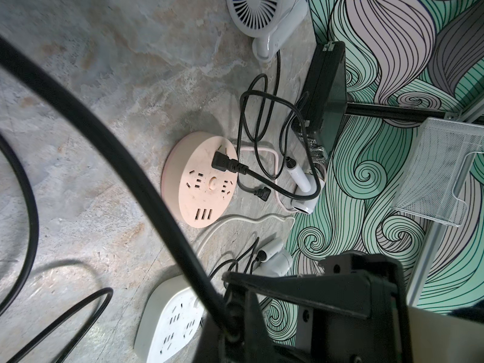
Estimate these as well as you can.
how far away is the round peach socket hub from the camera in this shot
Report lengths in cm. 23 centimetres.
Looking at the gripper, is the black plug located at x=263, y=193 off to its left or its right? Right.
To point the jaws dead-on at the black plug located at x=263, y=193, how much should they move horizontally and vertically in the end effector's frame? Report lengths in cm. 6 centimetres right, then 12 centimetres down.
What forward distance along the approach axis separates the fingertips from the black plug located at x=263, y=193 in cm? 31 centimetres.
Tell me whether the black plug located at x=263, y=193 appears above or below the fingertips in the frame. Above.
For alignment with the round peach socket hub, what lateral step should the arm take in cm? 4 centimetres left.
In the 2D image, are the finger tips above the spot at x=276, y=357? Yes.
